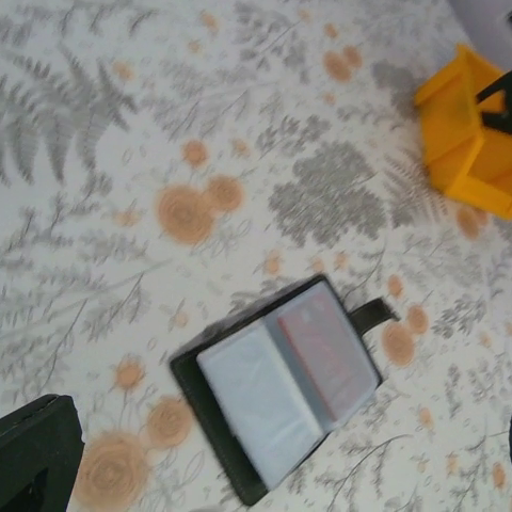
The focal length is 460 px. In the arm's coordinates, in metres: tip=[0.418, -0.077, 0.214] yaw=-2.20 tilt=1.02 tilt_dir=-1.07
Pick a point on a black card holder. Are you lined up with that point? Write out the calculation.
Black card holder: pixel (374, 312)
Spot straight below the gripper: (86, 455)
Gap right in the image: about 0.212 m
Gap up in the image: about 0.116 m
Image right, in the arm's axes = (cos(yaw), sin(yaw)) = (cos(-2.20), sin(-2.20)) = (-0.589, -0.808)
Image up, in the arm's axes = (-sin(yaw), cos(yaw)) = (0.808, -0.589)
Move = gap right * image right + gap up * image up = 0.212 * (-0.589, -0.808) + 0.116 * (0.808, -0.589) = (-0.031, -0.240) m
New position = tip + move = (0.418, -0.077) + (-0.031, -0.240) = (0.387, -0.317) m
Length of the move = sqrt((-0.031)^2 + (-0.240)^2) = 0.242 m
Lined up (within 0.02 m)? 0.242 >= 0.02, so no
